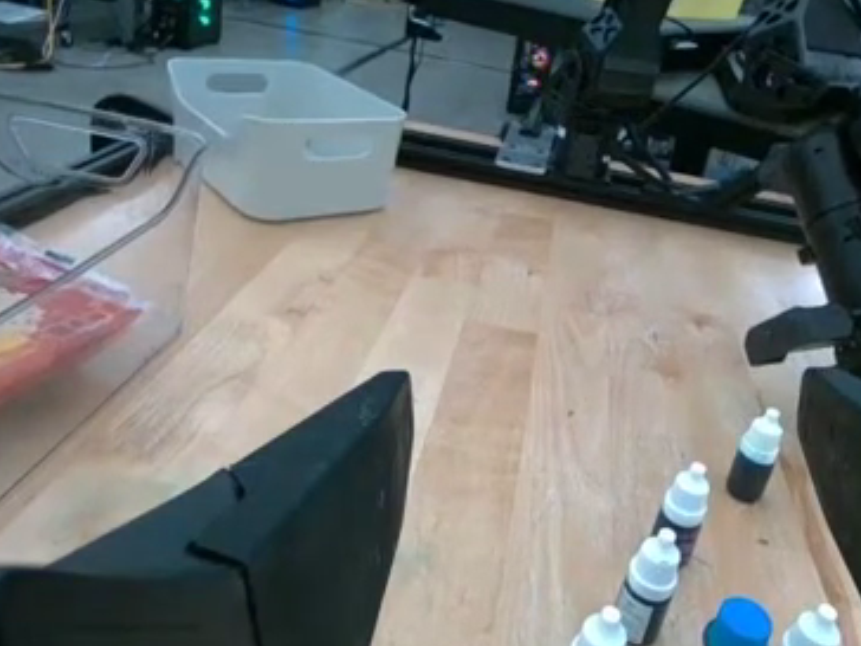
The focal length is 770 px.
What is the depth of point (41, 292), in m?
0.353
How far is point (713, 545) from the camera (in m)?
0.351
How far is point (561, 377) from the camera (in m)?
0.460
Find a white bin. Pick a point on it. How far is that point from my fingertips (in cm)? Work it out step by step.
Where the fingertips would meet: pixel (604, 396), depth ≈ 11.0 cm
White bin: pixel (299, 131), depth ≈ 56.3 cm
Ahead = object depth − fingertip depth = 56.3 − 11.0 = 45.3 cm
Right of the fingertips ≈ -18.2 cm
Down from the fingertips ≈ -11.5 cm
Total distance = √(ahead² + right² + down²) = √(45.3² + (-18.2)² + (-11.5)²) = 50.2 cm
